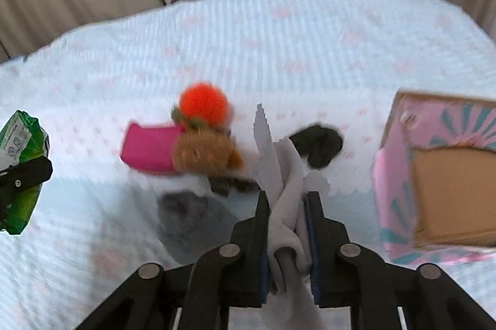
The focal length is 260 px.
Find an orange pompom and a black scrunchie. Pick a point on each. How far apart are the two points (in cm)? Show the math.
Orange pompom: at (202, 102), depth ≈ 32.2 cm
Black scrunchie: at (315, 142), depth ≈ 32.3 cm
Offset in the image plane ≈ 15.3 cm
Depth offset = 32.3 - 32.2 = 0.1 cm
Straight-line distance = √(offset in the image plane² + depth offset²) = √(15.3² + 0.1²) = 15.3 cm
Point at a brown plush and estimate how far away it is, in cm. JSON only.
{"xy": [202, 155], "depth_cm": 24.9}
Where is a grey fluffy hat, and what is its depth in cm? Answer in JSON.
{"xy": [189, 216], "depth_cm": 22.2}
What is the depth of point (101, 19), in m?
0.64
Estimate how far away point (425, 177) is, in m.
0.29
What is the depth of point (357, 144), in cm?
33.2
